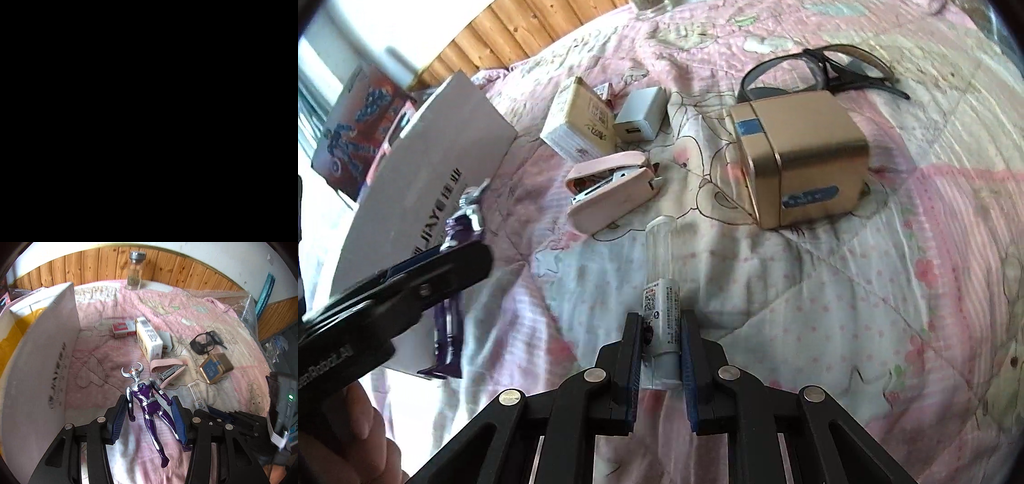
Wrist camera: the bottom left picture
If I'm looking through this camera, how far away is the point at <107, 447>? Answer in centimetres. 11.9 centimetres
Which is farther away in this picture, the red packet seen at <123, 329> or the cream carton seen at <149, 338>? the red packet
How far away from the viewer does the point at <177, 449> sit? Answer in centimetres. 13.4 centimetres
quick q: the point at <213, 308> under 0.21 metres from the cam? no
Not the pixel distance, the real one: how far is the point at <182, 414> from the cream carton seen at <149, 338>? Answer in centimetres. 12.6 centimetres
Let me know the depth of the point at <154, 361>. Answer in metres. 0.191 metres
